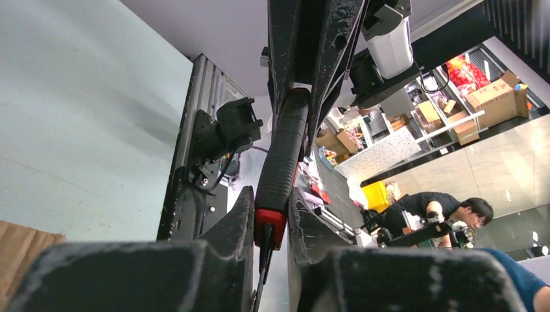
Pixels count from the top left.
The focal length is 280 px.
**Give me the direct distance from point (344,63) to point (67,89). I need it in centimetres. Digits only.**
41.1

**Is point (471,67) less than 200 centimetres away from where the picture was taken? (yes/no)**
no

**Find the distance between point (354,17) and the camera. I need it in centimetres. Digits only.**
17.9

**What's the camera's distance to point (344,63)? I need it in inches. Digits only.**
8.4

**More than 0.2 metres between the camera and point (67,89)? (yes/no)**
yes

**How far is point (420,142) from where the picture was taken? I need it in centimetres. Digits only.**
404.7

